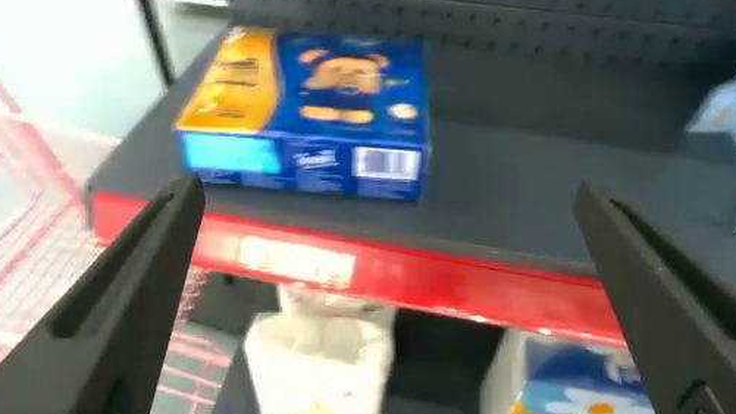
From where the picture was taken, the point at (534, 241) is about 12.2 inches away.
The depth of the point at (564, 360) minus the depth of the point at (652, 143) comes out to 3.3 inches.
As for the point at (318, 411) and the point at (210, 231), the farther away is the point at (318, 411).
The distance from the camera to the point at (581, 3) comes out to 18.6 inches.
A straight line from the shelf located at (532, 176) to the point at (652, 143) would be 5.0 inches long.
Relative to the camera, the shelf located at (532, 176) sits at a depth of 14.1 inches.
